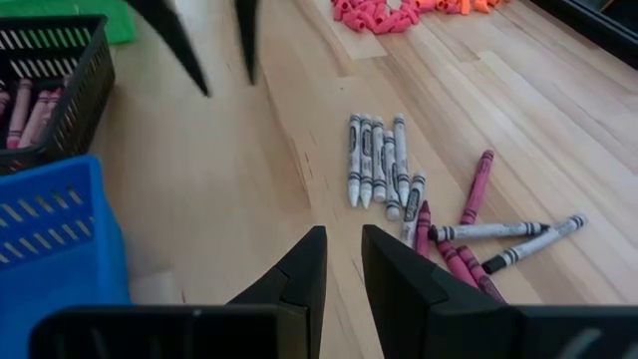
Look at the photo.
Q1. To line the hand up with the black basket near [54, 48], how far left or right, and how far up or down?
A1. The lateral and vertical move bringing the gripper in line with the black basket near [54, 48] is 23.3 centimeters to the left and 6.6 centimeters up.

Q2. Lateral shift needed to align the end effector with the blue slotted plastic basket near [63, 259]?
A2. The off-center distance of the blue slotted plastic basket near [63, 259] from the gripper centerline is 16.1 centimeters to the left.

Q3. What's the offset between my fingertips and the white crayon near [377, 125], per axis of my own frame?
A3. The hand-frame displacement from the fingertips to the white crayon near [377, 125] is 3.9 centimeters to the right, 0.5 centimeters up and 17.0 centimeters forward.

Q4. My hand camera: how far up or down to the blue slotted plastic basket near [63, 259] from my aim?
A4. The up/down move of the end effector in its own frame that lines it up with the blue slotted plastic basket near [63, 259] is 5.5 centimeters down.

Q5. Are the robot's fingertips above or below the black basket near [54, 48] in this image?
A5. In the image, the robot's fingertips are below the black basket near [54, 48].

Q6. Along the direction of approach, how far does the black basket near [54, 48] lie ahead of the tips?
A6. Depth-wise, along the approach, the black basket near [54, 48] lies in front of the fingers by 19.7 centimeters.

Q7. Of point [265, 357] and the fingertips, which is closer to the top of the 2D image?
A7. The fingertips are nearer the top of the 2D image than point [265, 357].

